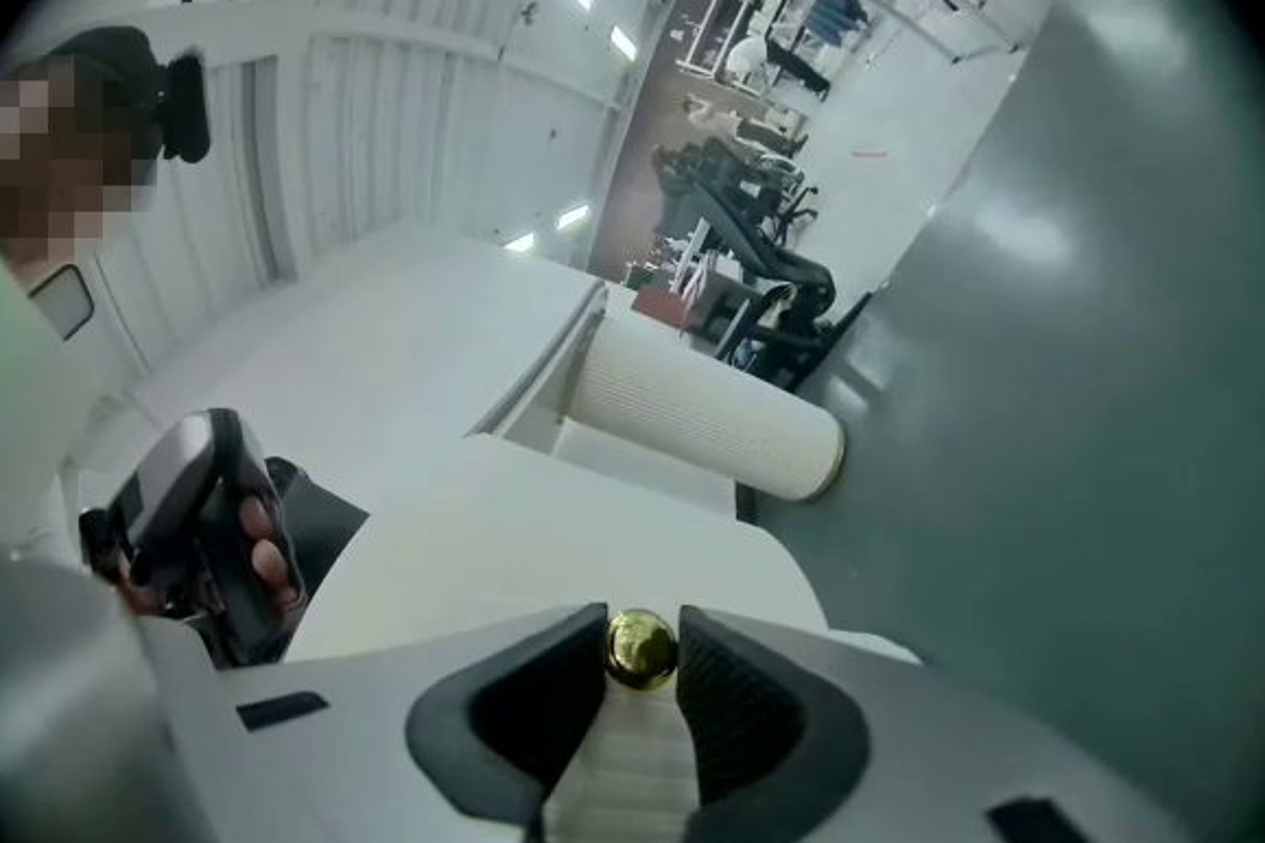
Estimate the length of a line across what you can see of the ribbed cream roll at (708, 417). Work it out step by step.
Physical span ≈ 24.1 cm
Edges: (692, 462), (727, 368)
Span in the image = √((727 - 692)² + (462 - 368)²) = 100 px
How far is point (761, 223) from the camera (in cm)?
218.7
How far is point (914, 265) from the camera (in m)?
0.666
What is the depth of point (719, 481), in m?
1.170
